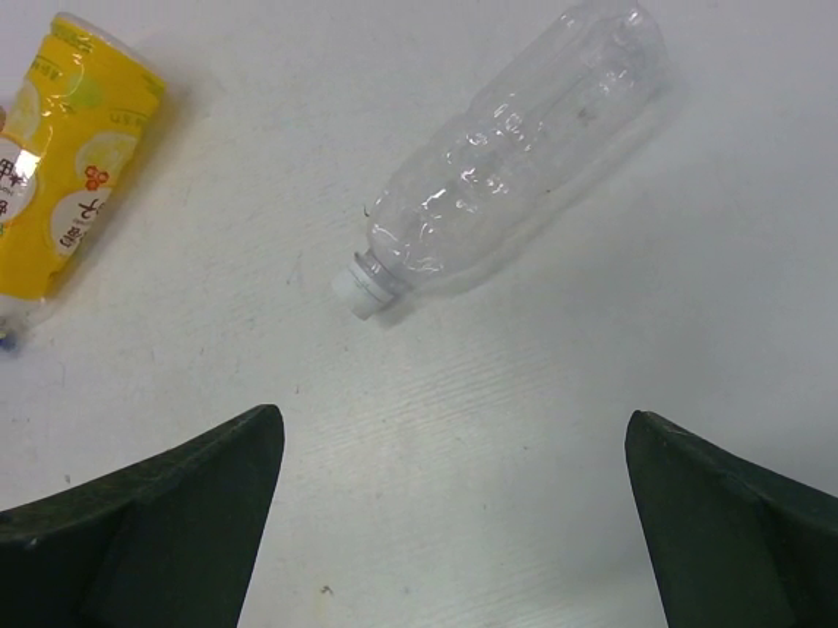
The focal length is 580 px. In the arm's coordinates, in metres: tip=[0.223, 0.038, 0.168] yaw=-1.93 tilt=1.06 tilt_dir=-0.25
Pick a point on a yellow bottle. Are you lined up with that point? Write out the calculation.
Yellow bottle: pixel (89, 95)
Where the gripper would land if lowered vertically: (520, 440)
Offset right in the picture ≈ -0.246 m
Offset up in the picture ≈ 0.201 m
Picture right, in the arm's axes = (cos(yaw), sin(yaw)) = (cos(-1.93), sin(-1.93)) = (-0.352, -0.936)
Picture up, in the arm's axes = (-sin(yaw), cos(yaw)) = (0.936, -0.352)
Move = offset right × picture right + offset up × picture up = -0.246 × (-0.352, -0.936) + 0.201 × (0.936, -0.352) = (0.275, 0.160) m
Target = tip + move = (0.223, 0.038) + (0.275, 0.160) = (0.498, 0.198) m
Distance to move = √(0.275² + 0.160²) = 0.318 m
Lined up (within 0.02 m)? 0.318 ≥ 0.02, so no
